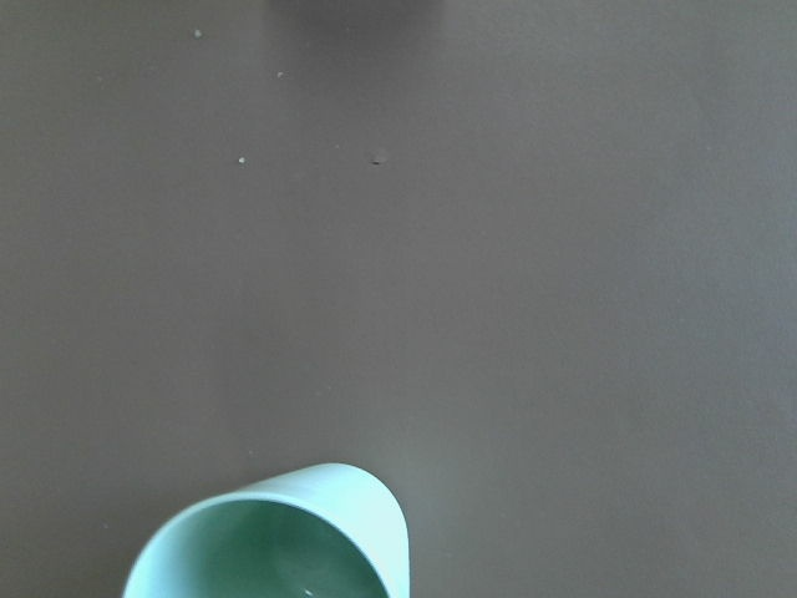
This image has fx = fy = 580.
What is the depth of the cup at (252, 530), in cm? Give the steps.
Physical size ≈ 8.9 cm
Endpoints: (158, 530), (406, 530)
Apparent size = 406 - 158 = 248 px
Depth = focal length * physical size / apparent size = 580 * 8.9 / 248 = 20.8 cm
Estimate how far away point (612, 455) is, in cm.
21.7
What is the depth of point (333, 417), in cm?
23.1
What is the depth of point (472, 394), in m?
0.225
